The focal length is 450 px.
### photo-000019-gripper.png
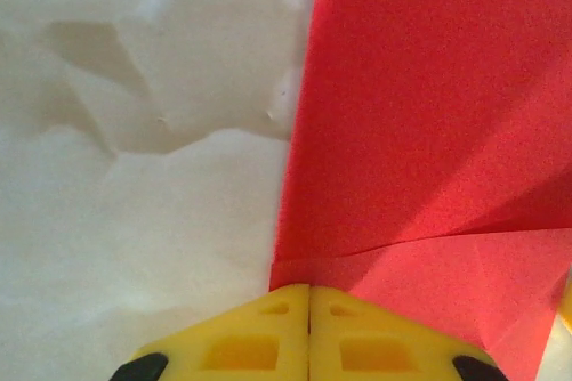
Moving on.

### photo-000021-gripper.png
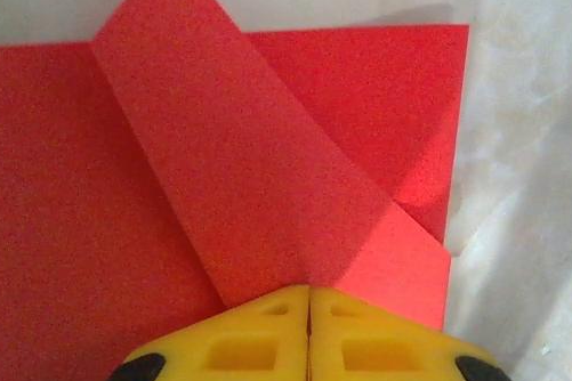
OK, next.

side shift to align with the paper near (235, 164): 1.2 cm to the left
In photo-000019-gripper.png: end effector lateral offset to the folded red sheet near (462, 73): 3.2 cm to the right
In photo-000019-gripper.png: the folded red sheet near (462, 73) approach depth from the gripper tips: 2.3 cm
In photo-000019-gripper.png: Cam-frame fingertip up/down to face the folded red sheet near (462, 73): Up
